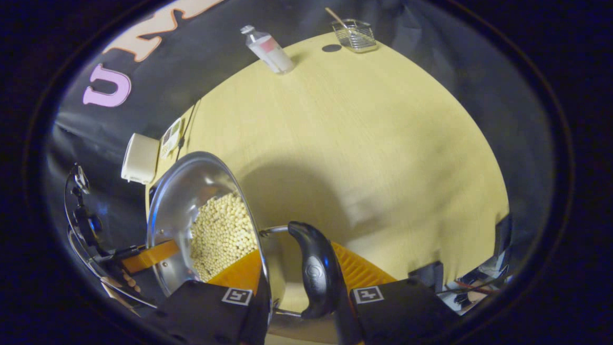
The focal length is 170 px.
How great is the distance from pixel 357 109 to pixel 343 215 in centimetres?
21.2

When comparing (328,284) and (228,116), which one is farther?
(228,116)

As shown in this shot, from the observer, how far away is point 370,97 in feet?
0.901

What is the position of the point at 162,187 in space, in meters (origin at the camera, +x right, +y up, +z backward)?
(-0.245, -0.026, -0.208)

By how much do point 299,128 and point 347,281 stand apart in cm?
28.9

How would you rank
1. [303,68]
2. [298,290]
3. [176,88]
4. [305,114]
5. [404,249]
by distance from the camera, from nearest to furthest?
[404,249] < [298,290] < [305,114] < [303,68] < [176,88]

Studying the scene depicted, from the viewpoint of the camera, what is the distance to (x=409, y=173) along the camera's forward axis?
8.78 inches

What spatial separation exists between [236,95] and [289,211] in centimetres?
40.8

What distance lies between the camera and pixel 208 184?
0.221m

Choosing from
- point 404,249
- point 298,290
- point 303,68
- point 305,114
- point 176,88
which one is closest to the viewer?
point 404,249

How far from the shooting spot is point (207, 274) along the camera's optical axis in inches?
7.73

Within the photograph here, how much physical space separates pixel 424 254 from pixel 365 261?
0.175 metres

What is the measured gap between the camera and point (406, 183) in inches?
8.73

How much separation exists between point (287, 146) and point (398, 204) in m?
0.222

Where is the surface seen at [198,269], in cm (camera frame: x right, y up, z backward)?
(-18.8, -19.2, -20.4)

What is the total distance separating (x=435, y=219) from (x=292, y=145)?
0.285 meters

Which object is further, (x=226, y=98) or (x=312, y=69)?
(x=226, y=98)

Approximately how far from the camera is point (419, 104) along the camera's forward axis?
23.6cm

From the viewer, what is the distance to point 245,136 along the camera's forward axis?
357mm

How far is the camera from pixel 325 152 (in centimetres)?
28.0

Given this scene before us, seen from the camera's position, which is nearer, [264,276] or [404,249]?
[264,276]

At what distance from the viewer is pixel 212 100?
1.542ft

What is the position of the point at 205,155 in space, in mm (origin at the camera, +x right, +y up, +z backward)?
(-118, 23, -171)
